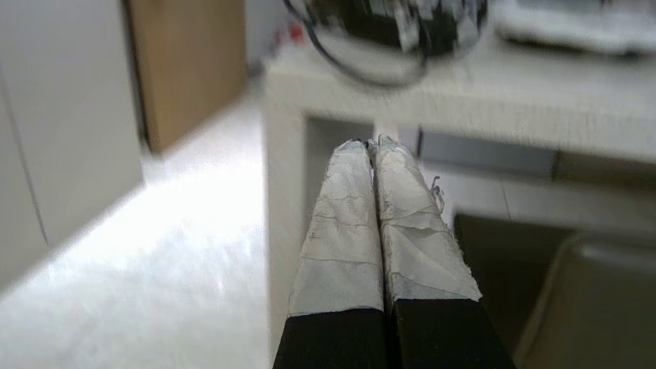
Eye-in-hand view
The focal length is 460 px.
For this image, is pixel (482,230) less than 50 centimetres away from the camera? no
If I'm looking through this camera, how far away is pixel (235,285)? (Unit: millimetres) Depth: 1438 millimetres.
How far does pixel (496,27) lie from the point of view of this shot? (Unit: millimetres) 534 millimetres or so.
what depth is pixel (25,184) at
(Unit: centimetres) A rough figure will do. 139 centimetres.
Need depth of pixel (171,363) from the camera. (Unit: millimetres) Approximately 1169 millimetres.
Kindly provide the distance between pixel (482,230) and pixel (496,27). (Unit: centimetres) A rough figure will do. Roughly 33 centimetres.
